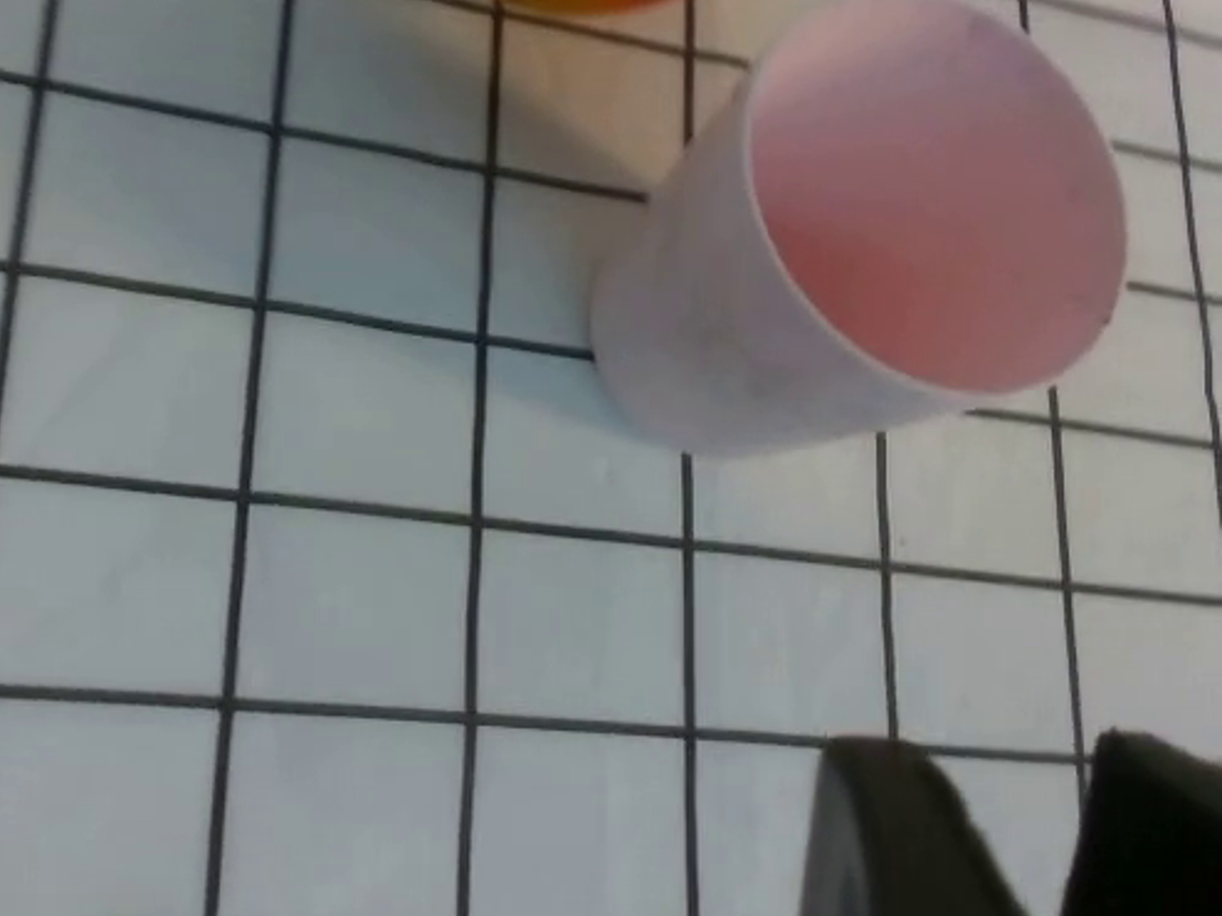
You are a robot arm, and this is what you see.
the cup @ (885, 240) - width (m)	0.075
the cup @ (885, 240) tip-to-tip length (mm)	106
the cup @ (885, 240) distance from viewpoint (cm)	33.0
